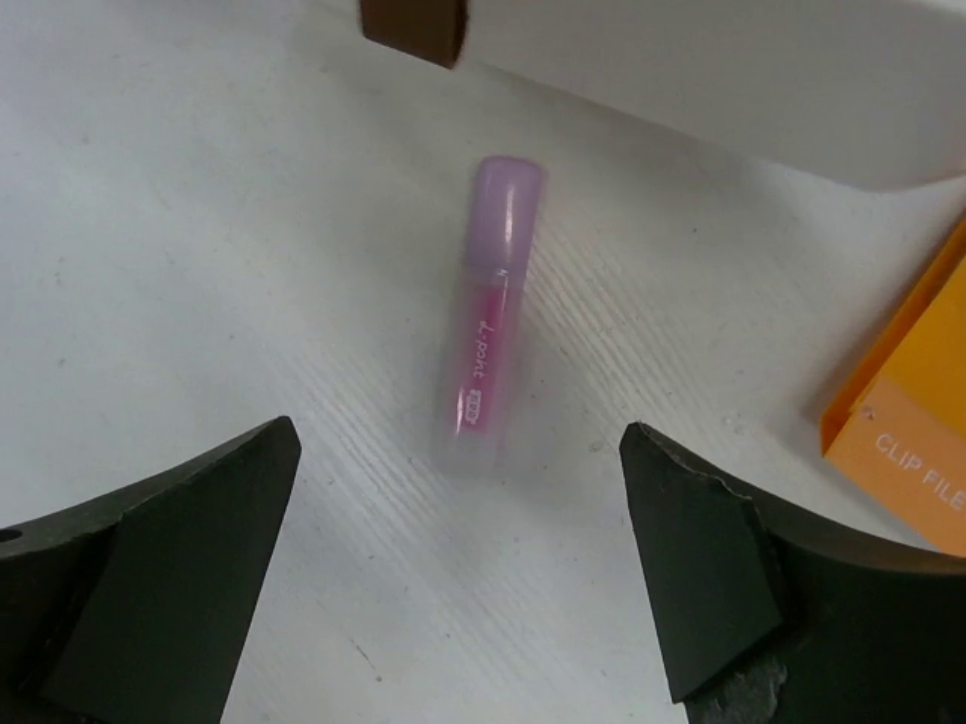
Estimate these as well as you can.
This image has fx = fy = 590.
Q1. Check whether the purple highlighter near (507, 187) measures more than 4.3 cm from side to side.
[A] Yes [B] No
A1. B

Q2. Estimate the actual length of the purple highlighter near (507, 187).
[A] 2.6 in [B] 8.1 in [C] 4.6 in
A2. C

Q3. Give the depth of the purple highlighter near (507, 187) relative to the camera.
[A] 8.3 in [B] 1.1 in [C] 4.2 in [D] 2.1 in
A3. A

